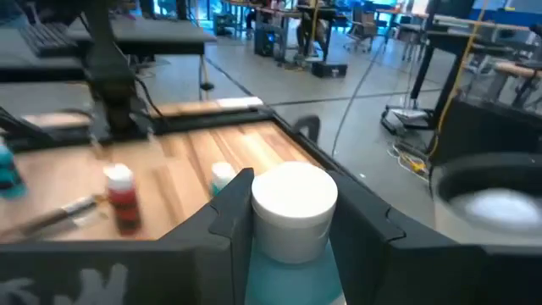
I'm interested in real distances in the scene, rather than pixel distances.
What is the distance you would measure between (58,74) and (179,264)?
1.01 meters

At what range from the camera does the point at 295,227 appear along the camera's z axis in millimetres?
76

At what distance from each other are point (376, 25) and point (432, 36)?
3.17 meters

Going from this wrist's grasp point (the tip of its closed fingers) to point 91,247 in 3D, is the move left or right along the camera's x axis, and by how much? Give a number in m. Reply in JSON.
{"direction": "left", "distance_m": 0.033}

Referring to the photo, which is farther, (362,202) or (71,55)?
(71,55)

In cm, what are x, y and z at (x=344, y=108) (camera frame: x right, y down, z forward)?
(90.2, -54.0, 327.4)

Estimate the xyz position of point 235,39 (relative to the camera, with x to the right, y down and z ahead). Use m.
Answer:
(-0.706, -2.393, 5.703)

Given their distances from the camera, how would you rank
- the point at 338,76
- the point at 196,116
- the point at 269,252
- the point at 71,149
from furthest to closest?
the point at 338,76, the point at 196,116, the point at 71,149, the point at 269,252

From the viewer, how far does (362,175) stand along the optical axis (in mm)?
2094

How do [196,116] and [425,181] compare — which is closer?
[196,116]

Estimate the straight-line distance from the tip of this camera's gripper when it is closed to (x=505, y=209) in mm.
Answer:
212

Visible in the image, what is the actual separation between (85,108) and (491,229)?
804 millimetres

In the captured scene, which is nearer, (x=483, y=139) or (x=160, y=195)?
(x=160, y=195)

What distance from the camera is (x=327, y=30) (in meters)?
4.34

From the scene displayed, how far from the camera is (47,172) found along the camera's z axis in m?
0.47

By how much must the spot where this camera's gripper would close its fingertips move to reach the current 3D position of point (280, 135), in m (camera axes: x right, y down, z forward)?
(0.019, -0.063, 0.568)

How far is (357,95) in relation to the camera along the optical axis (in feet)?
12.35

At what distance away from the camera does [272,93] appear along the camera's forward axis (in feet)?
11.45

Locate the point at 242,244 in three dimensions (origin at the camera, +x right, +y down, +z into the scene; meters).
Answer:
(-0.007, 0.024, 0.073)

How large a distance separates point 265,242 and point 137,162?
509mm

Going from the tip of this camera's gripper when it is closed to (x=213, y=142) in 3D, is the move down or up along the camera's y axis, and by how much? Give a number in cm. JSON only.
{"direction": "up", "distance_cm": 4.4}

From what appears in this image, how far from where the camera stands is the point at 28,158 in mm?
502

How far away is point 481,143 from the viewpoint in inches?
77.00

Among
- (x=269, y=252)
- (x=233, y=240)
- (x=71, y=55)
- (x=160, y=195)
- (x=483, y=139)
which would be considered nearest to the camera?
(x=233, y=240)

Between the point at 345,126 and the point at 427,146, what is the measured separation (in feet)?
2.53

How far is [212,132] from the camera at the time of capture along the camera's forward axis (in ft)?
2.15

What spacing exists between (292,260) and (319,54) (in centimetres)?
489.6
